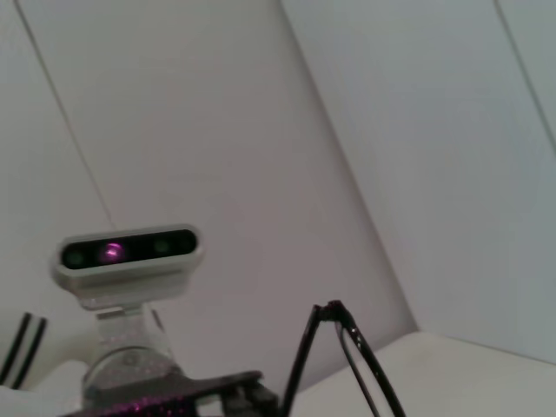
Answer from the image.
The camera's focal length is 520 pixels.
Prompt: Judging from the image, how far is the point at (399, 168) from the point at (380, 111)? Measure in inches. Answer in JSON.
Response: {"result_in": 3.0}

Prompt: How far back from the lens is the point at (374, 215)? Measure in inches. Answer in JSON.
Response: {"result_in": 31.3}

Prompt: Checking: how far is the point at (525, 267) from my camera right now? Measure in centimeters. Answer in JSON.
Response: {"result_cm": 53.7}

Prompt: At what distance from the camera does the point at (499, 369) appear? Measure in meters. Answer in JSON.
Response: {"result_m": 0.581}

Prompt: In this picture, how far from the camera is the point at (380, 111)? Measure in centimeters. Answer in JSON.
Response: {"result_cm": 68.3}

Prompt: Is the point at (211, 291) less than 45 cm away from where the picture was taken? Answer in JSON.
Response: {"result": false}

